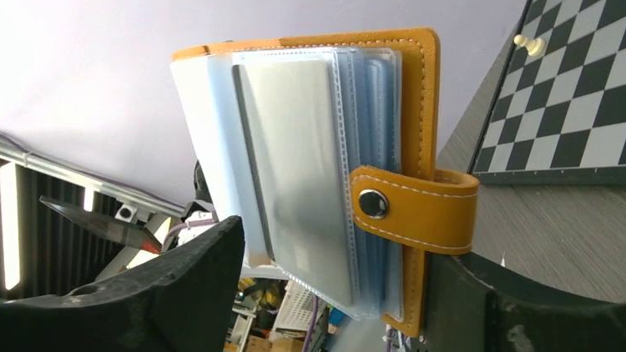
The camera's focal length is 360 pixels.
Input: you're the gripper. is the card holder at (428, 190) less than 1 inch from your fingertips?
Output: Nope
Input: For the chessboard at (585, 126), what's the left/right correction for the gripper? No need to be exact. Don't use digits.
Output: Right: nine inches
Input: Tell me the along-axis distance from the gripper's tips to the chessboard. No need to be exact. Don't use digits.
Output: Six inches
